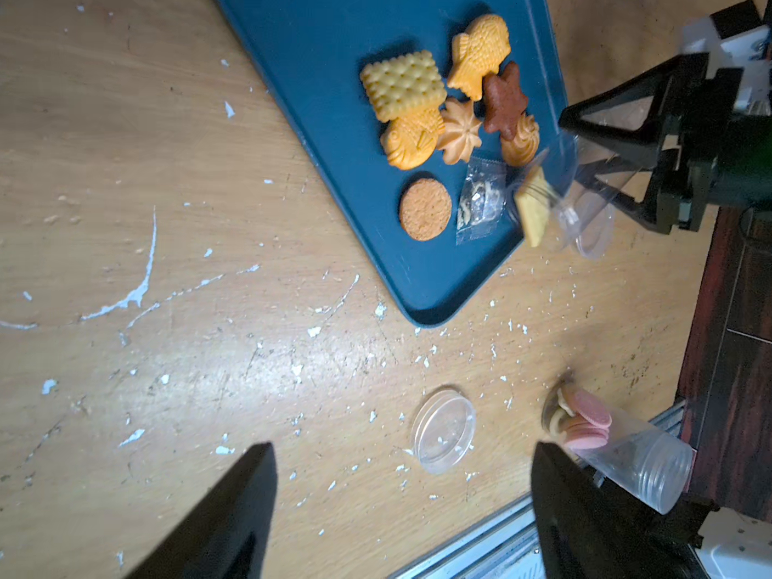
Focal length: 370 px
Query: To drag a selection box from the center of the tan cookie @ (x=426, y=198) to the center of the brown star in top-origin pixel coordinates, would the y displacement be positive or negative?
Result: negative
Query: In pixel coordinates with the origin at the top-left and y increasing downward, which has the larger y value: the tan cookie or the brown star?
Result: the tan cookie
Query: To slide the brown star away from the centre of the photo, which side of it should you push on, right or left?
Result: left
